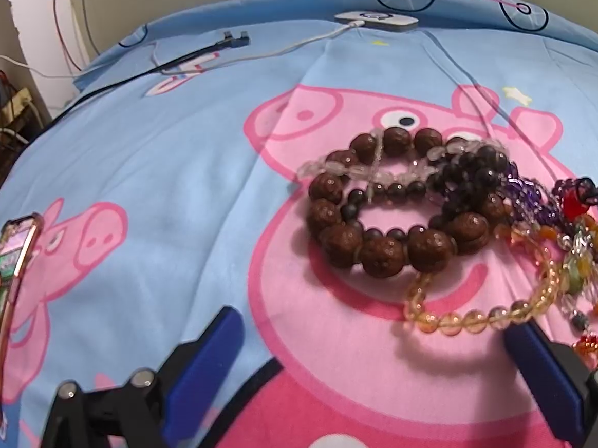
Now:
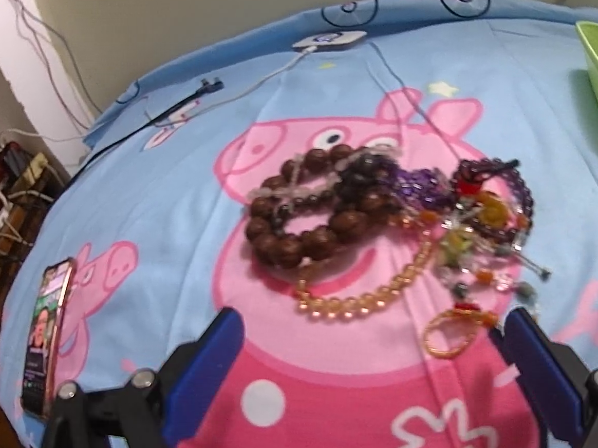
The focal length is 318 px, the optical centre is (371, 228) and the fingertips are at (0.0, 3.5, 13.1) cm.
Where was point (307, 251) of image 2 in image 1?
[416, 257]
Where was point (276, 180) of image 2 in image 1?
[347, 155]
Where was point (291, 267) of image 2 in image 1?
[387, 276]
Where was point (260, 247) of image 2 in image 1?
[339, 242]
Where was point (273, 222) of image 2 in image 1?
[345, 210]
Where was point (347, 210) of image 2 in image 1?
[465, 212]
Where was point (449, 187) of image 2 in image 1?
[558, 204]
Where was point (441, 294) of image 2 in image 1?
[559, 324]
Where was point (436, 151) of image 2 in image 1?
[529, 160]
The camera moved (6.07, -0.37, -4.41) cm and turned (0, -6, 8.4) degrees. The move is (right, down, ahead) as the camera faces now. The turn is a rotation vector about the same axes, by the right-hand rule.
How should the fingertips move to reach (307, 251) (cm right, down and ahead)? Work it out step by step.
In image 1: (416, 257)
Lens distortion: small
Corrected for the turn = (416, 257) rotated by (0, 6, -8.4) degrees = (454, 248)
Disparity in x = 454 - 307 = 147 px
Pixels from centre = 454 - 371 = 83 px
Depth = (focal length * move right - pixels from centre * move ahead) / disparity = (318 * 6.07 - 83 * (-4.41)) / 147 = (1930.26 - (-366.03)) / 147 = 2296.29 / 147 = 15.6 cm
Right of the camera = (x - centre x) * depth / focal length = (307 - 371) * 15.6 / 318 = -3.1 cm
Down from the camera = (y - centre y) * depth / focal length = (251 - 228) * 15.6 / 318 = 1.1 cm
Offset = (right, down, depth) - fingertips = (-3.1, 1.1, 15.6) - (0.0, 3.5, 13.1) = (-3.1, -2.4, 2.5) cm
Between the fingers? no
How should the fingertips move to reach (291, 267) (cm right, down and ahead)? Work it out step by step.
In image 1: (387, 276)
Lens distortion: small
Corrected for the turn = (387, 276) rotated by (0, 6, -8.4) degrees = (428, 271)
Disparity in x = 428 - 291 = 137 px
Pixels from centre = 428 - 371 = 57 px
Depth = (focal length * move right - pixels from centre * move ahead) / disparity = (318 * 6.07 - 57 * (-4.41)) / 137 = (1930.26 - (-251.37)) / 137 = 2181.63 / 137 = 15.9 cm
Right of the camera = (x - centre x) * depth / focal length = (291 - 371) * 15.9 / 318 = -4.0 cm
Down from the camera = (y - centre y) * depth / focal length = (267 - 228) * 15.9 / 318 = 2.0 cm
Offset = (right, down, depth) - fingertips = (-4.0, 2.0, 15.9) - (0.0, 3.5, 13.1) = (-4.0, -1.5, 2.8) cm
Between the fingers? no
